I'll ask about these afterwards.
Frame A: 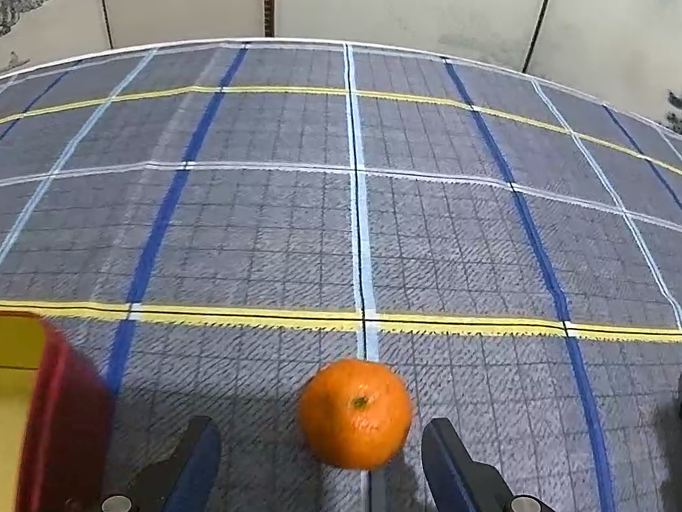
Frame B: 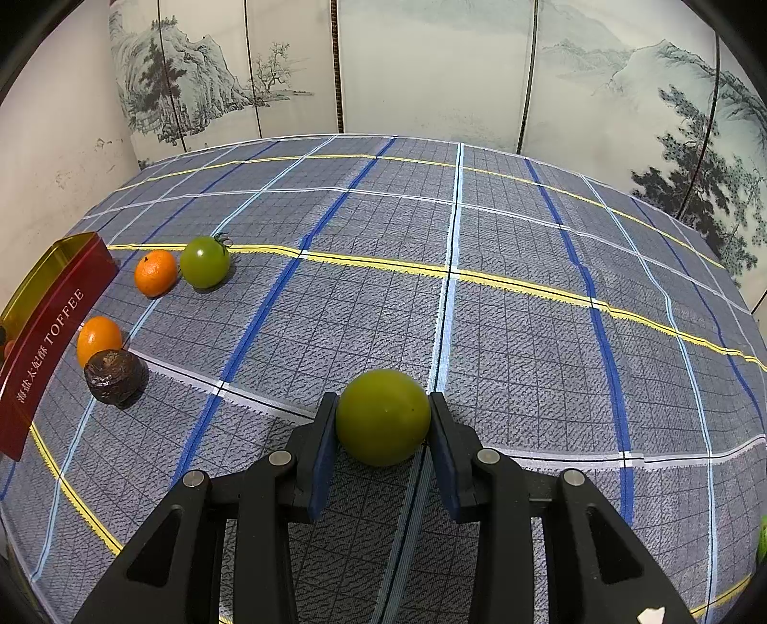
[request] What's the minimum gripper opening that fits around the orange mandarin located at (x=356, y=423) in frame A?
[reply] 3.8 centimeters
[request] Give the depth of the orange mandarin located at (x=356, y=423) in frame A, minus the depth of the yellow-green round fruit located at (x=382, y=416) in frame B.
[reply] 3.1 centimeters
